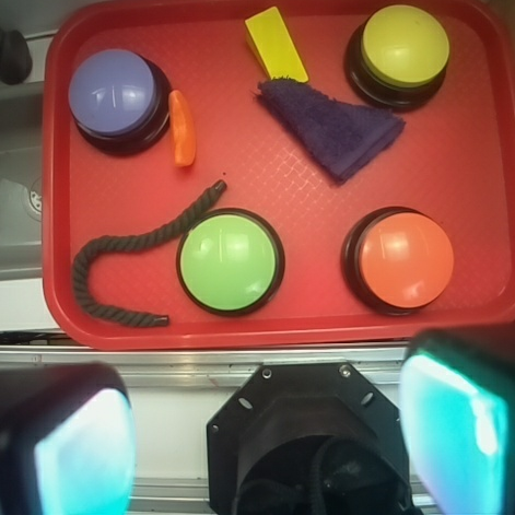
**Question:** For this image, determine the depth of the red tray near 486,154. In millimetres, please. No need to be exact.
**Answer:** 308

**Question:** What's your best estimate of how long the yellow wedge near 274,45 is? In millimetres, please. No need to be exact.
**Answer:** 60

**Question:** Estimate, in the real 3D scene, the distance from the red tray near 486,154 to the yellow wedge near 274,45. In millimetres, please. No need to be exact.
**Answer:** 205

